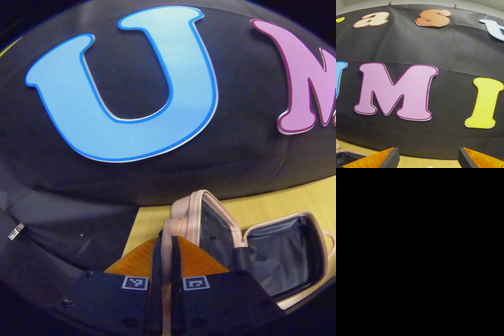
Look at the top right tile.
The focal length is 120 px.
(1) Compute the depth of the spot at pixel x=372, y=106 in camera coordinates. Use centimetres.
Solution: Estimated at 50.0 centimetres.
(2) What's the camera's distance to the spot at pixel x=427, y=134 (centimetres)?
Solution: Depth: 48.7 centimetres.
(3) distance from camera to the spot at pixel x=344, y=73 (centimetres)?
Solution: Roughly 51.7 centimetres.
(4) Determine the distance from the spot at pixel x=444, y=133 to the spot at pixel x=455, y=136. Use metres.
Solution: It's about 0.061 metres.
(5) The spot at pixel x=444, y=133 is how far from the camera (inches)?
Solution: The spot at pixel x=444, y=133 sits about 19.0 inches away.
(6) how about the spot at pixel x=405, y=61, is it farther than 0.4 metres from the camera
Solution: Yep.
